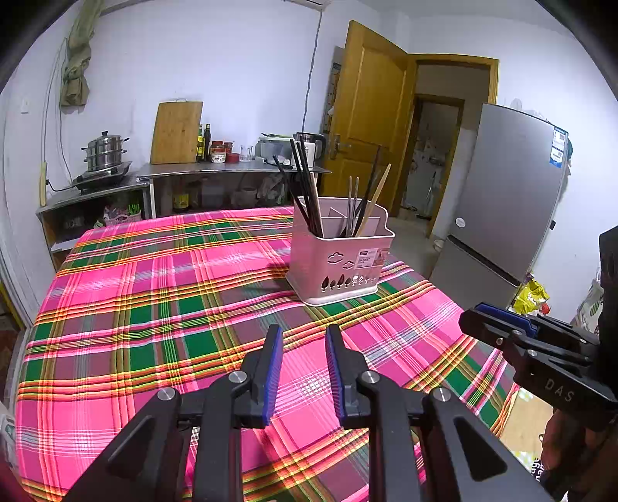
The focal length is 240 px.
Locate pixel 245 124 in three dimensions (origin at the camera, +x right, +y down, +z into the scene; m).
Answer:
(-0.441, -1.050, 1.440)

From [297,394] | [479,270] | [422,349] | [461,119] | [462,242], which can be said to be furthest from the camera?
[461,119]

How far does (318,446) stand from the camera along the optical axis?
0.181 m

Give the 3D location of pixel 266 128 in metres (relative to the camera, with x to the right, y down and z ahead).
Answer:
(-0.299, -1.058, 1.535)

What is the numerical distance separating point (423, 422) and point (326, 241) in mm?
259

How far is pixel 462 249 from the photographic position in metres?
1.032

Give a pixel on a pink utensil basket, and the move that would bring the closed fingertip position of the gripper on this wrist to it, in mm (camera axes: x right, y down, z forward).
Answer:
[336,266], offset (44, -40, 209)

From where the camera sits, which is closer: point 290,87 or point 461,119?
point 290,87

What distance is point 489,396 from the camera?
228 mm

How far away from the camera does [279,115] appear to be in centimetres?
151.9

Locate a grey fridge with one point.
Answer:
[506,192]

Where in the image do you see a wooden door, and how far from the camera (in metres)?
(367, 116), 1.472 metres

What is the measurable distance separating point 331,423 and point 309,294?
0.193 metres

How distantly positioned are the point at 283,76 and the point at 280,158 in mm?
710

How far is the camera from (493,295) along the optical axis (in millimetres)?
894

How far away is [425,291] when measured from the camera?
16.97 inches

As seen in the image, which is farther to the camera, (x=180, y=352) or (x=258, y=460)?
(x=180, y=352)

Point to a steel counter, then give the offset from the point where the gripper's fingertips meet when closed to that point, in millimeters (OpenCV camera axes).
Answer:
[232, 167], offset (-426, -625, 1104)

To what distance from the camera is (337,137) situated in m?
1.466

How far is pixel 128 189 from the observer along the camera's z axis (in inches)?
37.21

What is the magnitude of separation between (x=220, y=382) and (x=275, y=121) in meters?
1.878
